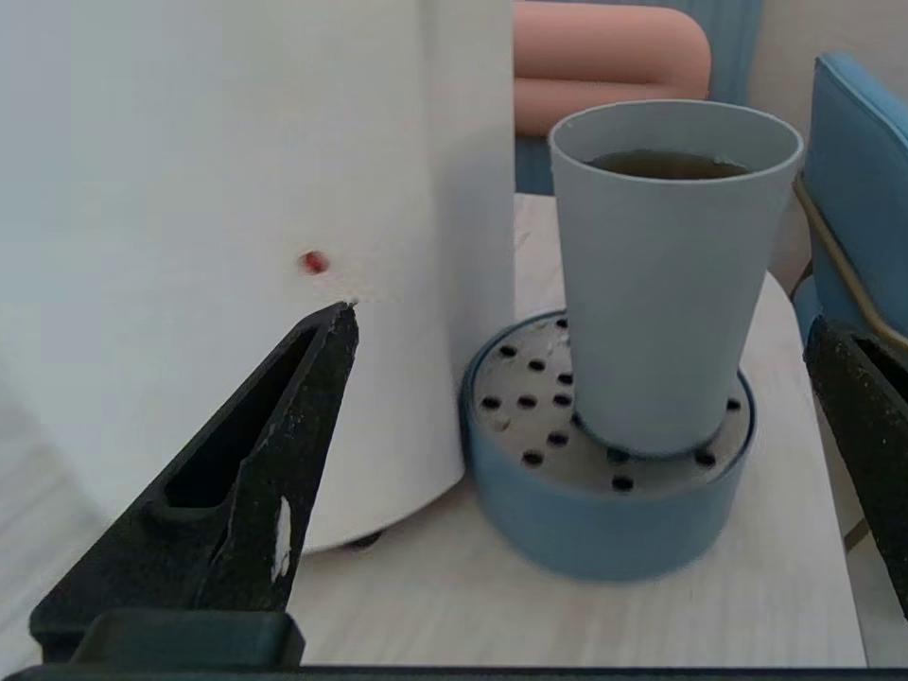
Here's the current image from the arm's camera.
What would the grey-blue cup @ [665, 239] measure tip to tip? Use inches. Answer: Around 5.3 in, longest side.
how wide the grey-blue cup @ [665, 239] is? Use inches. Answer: I'd put it at 2.7 in.
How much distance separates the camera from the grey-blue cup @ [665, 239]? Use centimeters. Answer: 18.9 cm or so.
